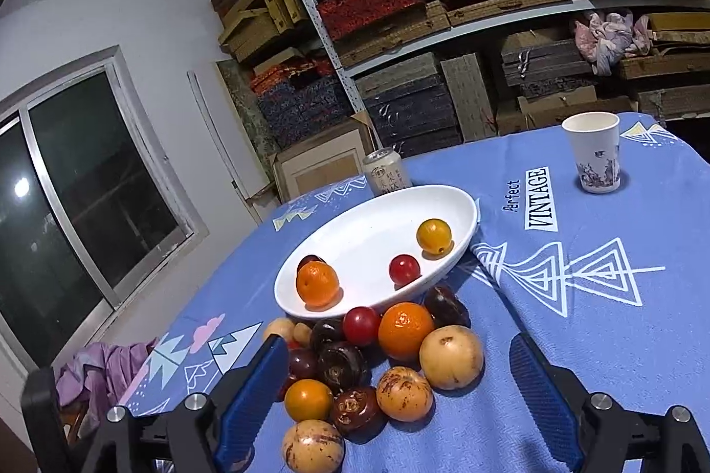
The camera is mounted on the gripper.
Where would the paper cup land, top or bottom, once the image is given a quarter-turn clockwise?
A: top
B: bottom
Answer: B
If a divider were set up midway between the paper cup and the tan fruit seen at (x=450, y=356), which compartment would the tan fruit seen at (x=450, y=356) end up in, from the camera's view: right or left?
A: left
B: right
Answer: A
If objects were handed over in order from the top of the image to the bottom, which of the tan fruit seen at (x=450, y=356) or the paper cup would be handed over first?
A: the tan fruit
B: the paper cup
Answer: B
